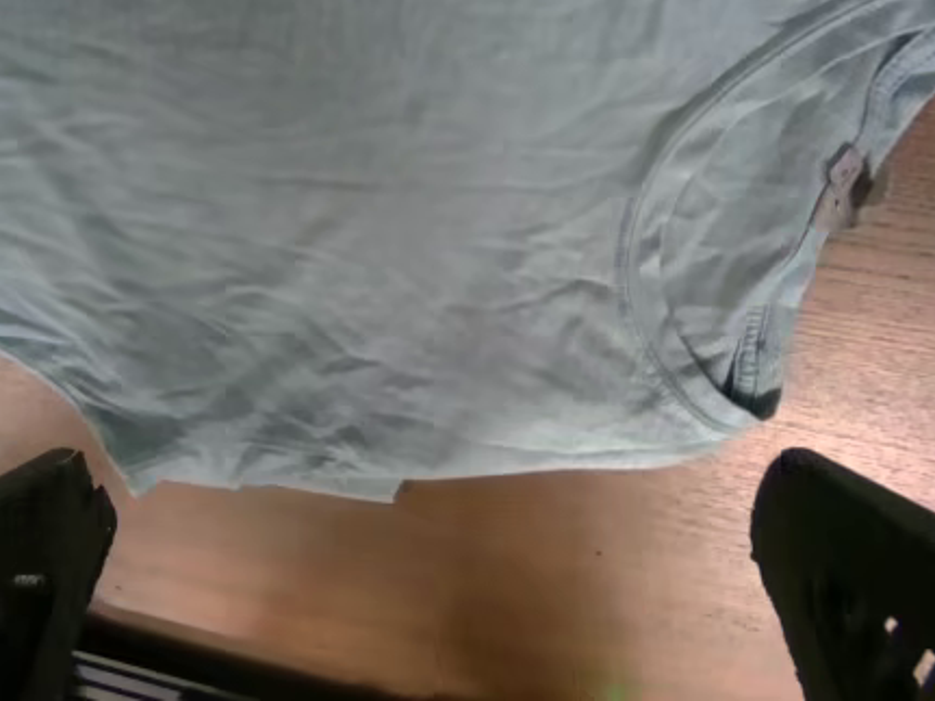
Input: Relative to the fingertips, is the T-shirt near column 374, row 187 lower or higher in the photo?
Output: higher
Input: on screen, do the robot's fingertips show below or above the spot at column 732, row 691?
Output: above
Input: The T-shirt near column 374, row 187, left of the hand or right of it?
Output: left
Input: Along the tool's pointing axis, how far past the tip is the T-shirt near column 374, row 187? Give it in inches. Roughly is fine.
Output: 9 in
